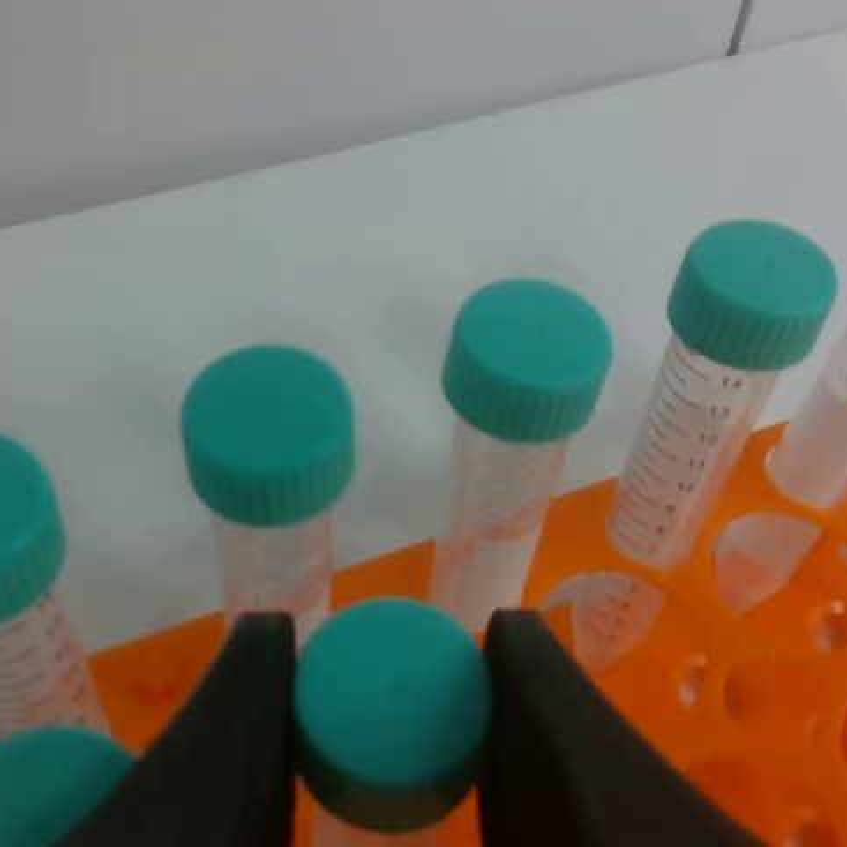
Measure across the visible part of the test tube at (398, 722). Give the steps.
True span ≈ 1.8 cm
Opposite edges: (297, 722), (487, 722)
Apparent span = 487 − 297 = 190 px
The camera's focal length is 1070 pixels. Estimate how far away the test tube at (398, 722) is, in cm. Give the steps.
Depth = focal length × true span ÷ apparent span = 1070 × 1.8 ÷ 190 = 10.1 cm
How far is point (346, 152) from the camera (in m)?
0.42
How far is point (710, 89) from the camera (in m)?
0.45
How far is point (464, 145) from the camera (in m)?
0.42
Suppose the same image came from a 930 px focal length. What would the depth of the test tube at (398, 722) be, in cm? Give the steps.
Depth = focal length × true span ÷ apparent span = 930 × 1.8 ÷ 190 = 8.8 cm
